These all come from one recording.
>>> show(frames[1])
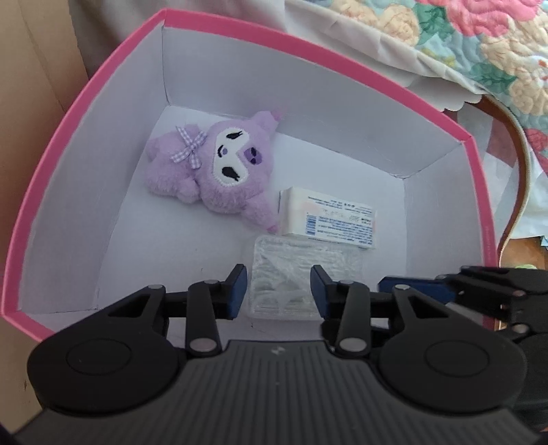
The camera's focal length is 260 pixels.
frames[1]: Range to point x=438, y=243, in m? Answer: about 0.206 m
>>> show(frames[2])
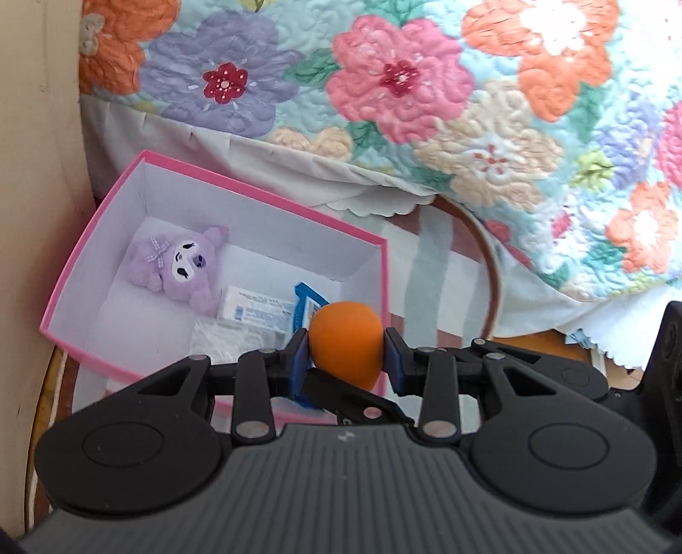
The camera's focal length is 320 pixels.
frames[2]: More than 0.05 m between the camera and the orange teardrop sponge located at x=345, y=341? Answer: yes
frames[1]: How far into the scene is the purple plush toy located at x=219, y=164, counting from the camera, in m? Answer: about 0.174 m
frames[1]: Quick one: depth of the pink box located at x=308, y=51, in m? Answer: about 0.153 m
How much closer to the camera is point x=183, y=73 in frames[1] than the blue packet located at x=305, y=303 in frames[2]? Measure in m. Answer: 0.146 m
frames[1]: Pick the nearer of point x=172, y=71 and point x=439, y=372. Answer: point x=439, y=372
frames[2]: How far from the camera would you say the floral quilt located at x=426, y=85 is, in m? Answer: about 0.291 m
